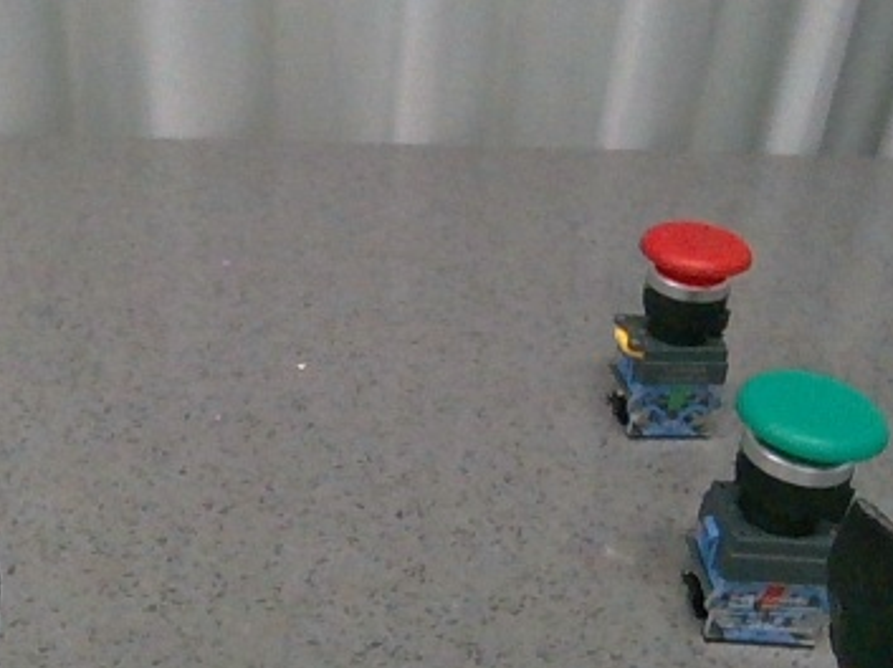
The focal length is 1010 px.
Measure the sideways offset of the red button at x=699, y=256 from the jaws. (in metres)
Around 0.126 metres right.
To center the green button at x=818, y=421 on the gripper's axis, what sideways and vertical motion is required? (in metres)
Shift 0.122 metres right and 0.076 metres down.
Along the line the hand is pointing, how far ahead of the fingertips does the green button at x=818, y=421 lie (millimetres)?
It's 131 millimetres.
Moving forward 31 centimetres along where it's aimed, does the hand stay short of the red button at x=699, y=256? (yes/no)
No.
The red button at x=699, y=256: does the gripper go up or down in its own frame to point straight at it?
Move down.
